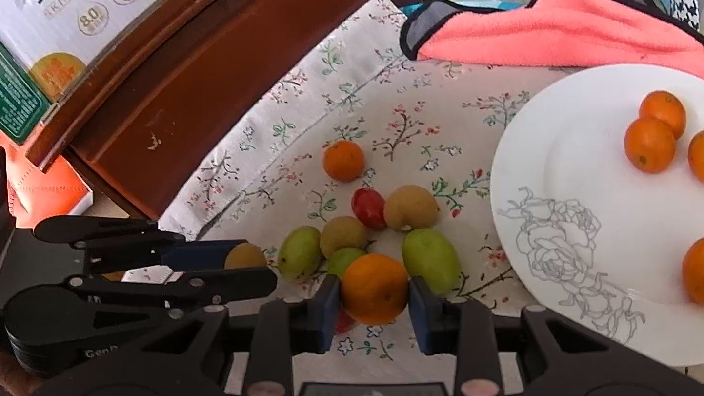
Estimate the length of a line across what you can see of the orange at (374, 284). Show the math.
Real size ≈ 2.8 cm
Edges: (374, 253), (374, 325)
Size in pixels = 325 - 253 = 72 px
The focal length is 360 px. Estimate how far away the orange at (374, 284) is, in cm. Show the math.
Distance = focal length · real size / size in pixels = 360 · 2.8 / 72 = 14.0 cm
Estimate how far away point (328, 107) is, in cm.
34.3
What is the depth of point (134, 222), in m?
0.194
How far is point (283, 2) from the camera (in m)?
0.321
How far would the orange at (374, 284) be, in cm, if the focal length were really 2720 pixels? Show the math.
Distance = focal length · real size / size in pixels = 2720 · 2.8 / 72 = 105.8 cm
